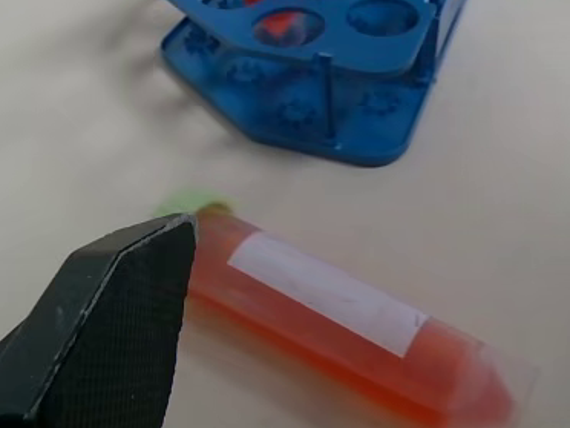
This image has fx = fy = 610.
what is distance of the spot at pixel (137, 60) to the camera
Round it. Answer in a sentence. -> The camera sees the spot at pixel (137, 60) at a depth of 29 cm.
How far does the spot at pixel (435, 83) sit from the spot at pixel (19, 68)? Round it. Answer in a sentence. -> The straight-line distance between the spot at pixel (19, 68) and the spot at pixel (435, 83) is 19 cm.
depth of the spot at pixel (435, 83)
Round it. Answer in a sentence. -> Relative to the camera, the spot at pixel (435, 83) sits at a depth of 26 cm.
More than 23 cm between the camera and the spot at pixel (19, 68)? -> Yep
